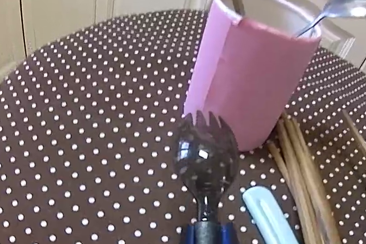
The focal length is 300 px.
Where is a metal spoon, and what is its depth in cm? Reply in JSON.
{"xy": [351, 7], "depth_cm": 18.0}
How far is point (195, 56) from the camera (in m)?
0.316
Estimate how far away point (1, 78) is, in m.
1.012
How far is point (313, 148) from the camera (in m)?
0.267
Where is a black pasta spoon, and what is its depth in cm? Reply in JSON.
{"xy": [204, 155], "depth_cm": 13.6}
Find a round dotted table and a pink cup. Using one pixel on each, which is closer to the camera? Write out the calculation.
Round dotted table: at (47, 134), depth ≈ 20.6 cm
Pink cup: at (244, 75), depth ≈ 18.5 cm
Depths: 18.5 < 20.6
Closer: pink cup
